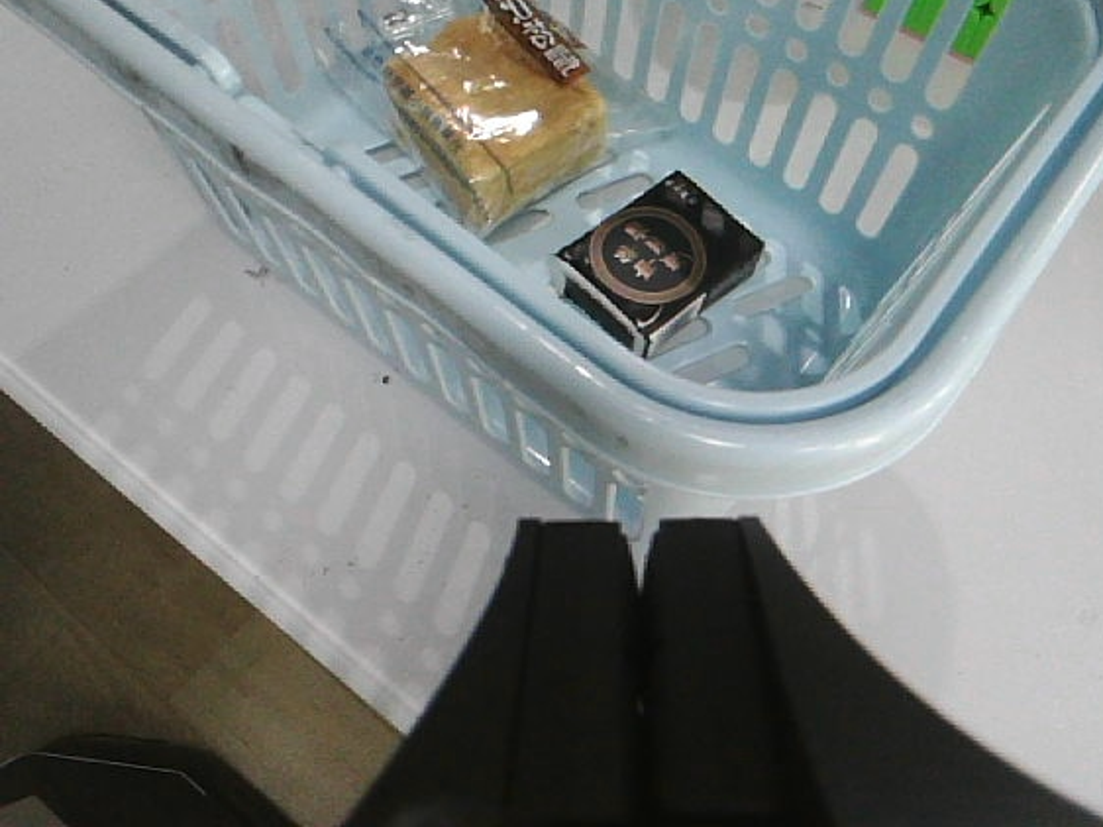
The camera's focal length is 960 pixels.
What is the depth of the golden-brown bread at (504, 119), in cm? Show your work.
Actual size ≈ 8.2 cm
Endpoints: (446, 27), (547, 188)
Size in pixels = √((547 − 446)² + (188 − 27)²) = 190 px
Distance = focal length × actual size ÷ size in pixels = 960 × 8.2 ÷ 190 = 41.4 cm
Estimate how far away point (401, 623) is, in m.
0.35
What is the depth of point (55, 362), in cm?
38.7
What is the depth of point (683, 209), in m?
0.41
